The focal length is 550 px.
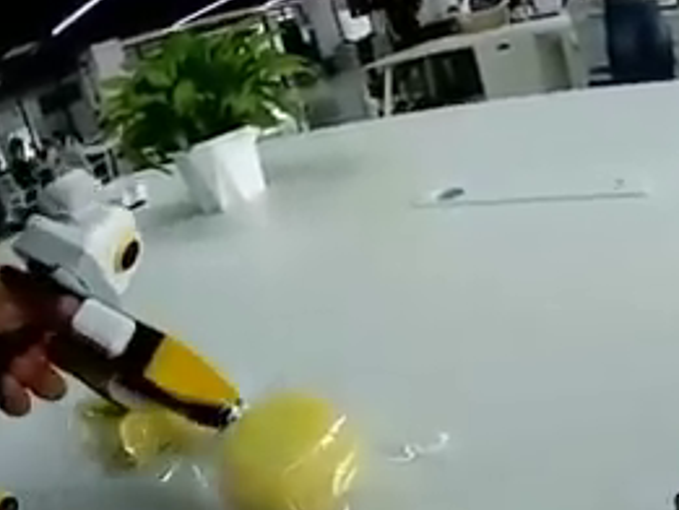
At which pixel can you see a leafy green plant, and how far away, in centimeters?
(204, 87), 87.3 centimeters

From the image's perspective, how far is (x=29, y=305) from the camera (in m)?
0.287

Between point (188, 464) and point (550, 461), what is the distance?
23.2cm

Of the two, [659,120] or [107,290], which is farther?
[659,120]

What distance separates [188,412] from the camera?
298mm

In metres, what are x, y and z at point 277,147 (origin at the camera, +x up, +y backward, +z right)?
(0.306, -1.527, -0.176)

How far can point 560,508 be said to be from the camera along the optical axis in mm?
226

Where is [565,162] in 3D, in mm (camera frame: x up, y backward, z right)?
(125, -686, 303)

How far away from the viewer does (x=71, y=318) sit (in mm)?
294

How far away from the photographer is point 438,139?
1.026 m

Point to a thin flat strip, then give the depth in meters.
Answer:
(532,196), 0.610 meters

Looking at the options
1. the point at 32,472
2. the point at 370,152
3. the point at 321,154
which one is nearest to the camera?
the point at 32,472

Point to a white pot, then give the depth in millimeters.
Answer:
(219,170), 924 millimeters

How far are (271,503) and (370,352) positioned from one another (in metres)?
0.175

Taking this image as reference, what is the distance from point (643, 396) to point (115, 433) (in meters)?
0.351

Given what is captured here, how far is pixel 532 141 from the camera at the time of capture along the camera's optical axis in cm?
82.5

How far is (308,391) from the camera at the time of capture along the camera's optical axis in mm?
388

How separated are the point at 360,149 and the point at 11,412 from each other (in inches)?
36.77

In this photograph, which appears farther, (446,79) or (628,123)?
(446,79)

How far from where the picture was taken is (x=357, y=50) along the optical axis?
5326 millimetres
